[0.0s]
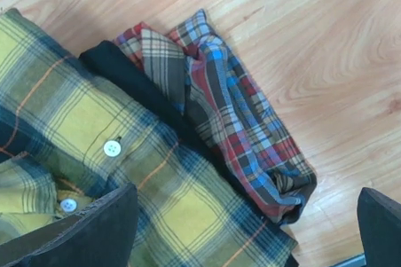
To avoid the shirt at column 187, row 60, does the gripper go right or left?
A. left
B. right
B
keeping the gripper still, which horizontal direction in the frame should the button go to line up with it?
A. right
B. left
A
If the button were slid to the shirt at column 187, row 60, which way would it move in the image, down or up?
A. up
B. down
A
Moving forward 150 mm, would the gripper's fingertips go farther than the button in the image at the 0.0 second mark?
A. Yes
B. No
A
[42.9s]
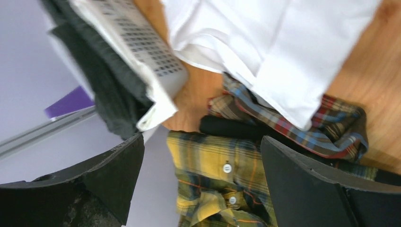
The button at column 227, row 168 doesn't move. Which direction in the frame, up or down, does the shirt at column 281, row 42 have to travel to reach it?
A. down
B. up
A
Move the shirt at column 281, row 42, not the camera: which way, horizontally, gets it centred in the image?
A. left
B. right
A
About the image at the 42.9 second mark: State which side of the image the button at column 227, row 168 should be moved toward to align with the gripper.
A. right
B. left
B
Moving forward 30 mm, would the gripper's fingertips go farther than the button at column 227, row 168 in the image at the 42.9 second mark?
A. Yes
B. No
B
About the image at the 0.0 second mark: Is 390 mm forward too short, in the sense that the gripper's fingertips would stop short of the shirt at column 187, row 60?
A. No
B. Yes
A
